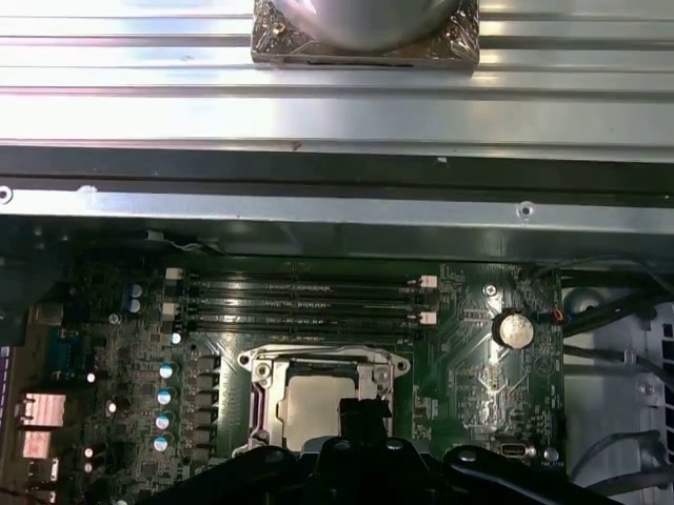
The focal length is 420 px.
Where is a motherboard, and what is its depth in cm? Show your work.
Location: (187, 362)
Opposite edges: (36, 385), (561, 357)
Size in the image = √((561 − 36)² + (385 − 357)²) = 526 px
True size ≈ 31.0 cm
Distance from the camera = focal length × true size ÷ size in the image = 420 × 31.0 ÷ 526 = 24.8 cm
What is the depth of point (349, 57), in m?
0.29
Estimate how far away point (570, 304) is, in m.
0.27
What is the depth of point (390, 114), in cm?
29.8
